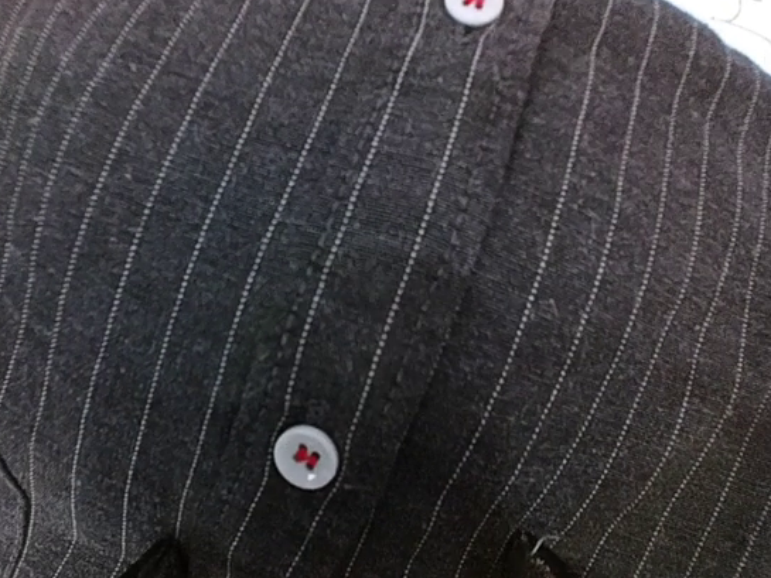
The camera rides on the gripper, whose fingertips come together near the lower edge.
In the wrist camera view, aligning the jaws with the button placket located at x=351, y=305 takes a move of 0.1 cm right and 5.3 cm up.
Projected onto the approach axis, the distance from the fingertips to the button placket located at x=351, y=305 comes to 1.6 cm.
